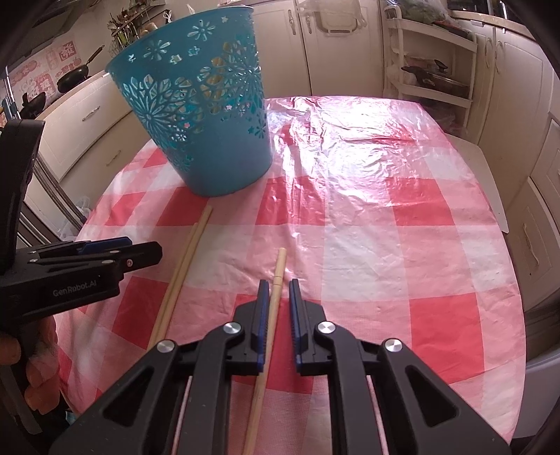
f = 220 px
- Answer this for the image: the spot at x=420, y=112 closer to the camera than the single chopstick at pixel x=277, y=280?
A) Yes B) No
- B)
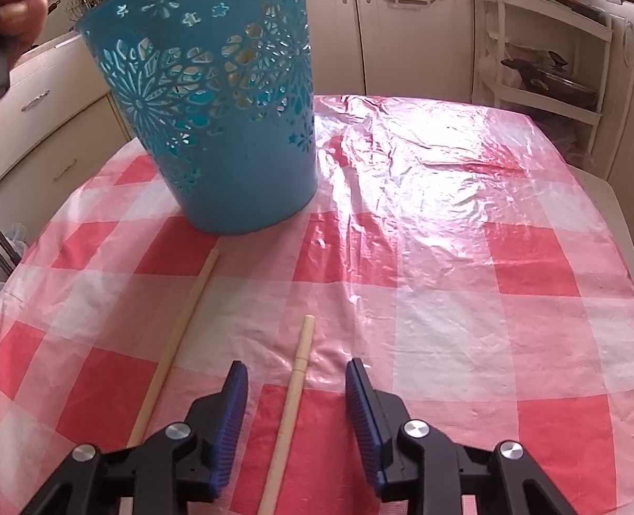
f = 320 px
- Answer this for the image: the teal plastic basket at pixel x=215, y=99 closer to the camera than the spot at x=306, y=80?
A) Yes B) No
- A)
